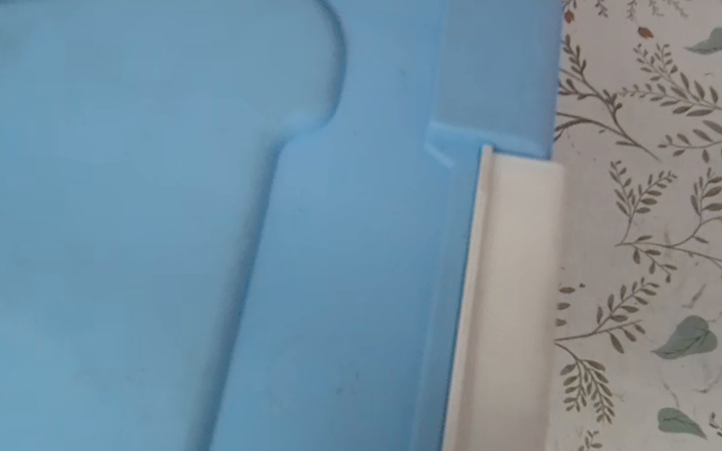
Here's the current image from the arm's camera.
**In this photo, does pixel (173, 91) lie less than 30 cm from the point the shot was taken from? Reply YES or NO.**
YES

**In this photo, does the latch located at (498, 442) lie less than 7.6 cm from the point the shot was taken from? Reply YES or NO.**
NO

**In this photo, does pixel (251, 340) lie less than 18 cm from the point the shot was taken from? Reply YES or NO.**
YES

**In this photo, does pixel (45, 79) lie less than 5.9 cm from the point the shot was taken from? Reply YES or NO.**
NO

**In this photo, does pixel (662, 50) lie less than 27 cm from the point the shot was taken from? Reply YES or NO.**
NO

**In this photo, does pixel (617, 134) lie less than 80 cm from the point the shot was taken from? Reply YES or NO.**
YES

